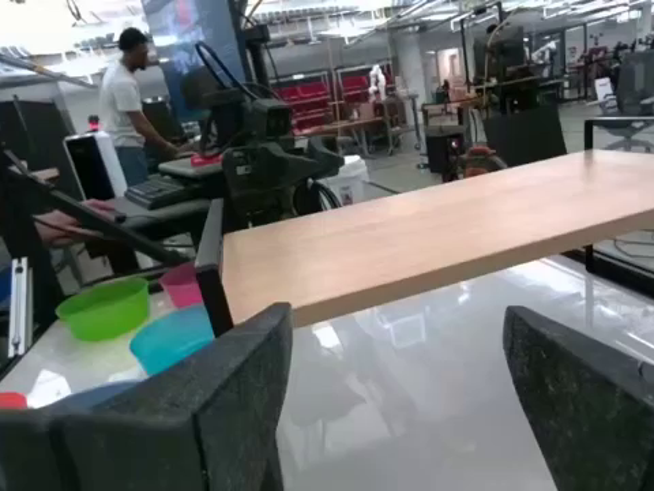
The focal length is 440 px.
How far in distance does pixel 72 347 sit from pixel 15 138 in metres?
4.364

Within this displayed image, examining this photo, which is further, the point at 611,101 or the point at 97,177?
the point at 611,101

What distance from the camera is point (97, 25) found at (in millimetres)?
4009

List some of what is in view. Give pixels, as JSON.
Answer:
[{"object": "person", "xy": [126, 96]}]

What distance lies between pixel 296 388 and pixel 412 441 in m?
0.134

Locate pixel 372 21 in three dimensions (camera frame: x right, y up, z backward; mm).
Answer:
(429, 2068, -4045)

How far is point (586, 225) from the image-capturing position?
0.891 feet

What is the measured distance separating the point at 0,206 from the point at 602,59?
14.750 ft

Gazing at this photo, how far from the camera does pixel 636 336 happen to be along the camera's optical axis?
0.389 m

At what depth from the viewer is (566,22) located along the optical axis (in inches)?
143.95

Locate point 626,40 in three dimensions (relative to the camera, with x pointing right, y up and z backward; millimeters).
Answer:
(2630, 1806, -3656)

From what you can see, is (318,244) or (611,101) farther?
(611,101)

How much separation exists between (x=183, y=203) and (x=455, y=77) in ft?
11.869

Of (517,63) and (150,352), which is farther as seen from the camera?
(517,63)

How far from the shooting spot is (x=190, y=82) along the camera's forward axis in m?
1.521

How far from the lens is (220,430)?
66 mm

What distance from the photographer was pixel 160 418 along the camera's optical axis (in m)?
0.058

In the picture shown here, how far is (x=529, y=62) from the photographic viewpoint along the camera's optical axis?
12.218 ft
